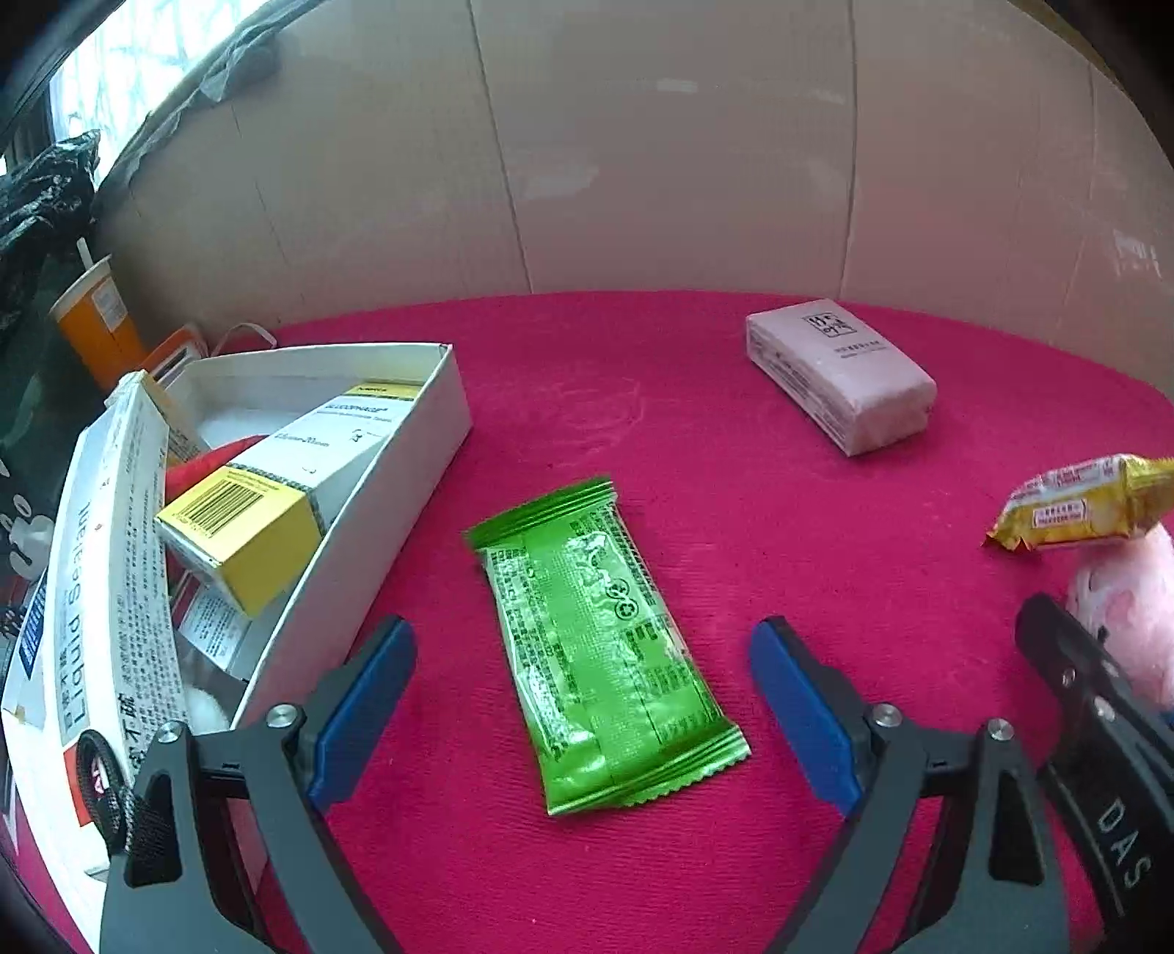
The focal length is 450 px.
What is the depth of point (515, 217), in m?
0.224
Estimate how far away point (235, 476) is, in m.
0.111
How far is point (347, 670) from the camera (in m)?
0.084
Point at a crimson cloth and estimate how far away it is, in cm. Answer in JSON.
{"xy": [748, 514], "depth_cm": 13.6}
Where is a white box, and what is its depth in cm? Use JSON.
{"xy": [234, 395], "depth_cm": 22.3}
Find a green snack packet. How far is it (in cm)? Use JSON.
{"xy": [625, 723], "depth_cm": 9.4}
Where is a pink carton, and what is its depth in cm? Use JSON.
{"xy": [866, 392], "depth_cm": 12.7}
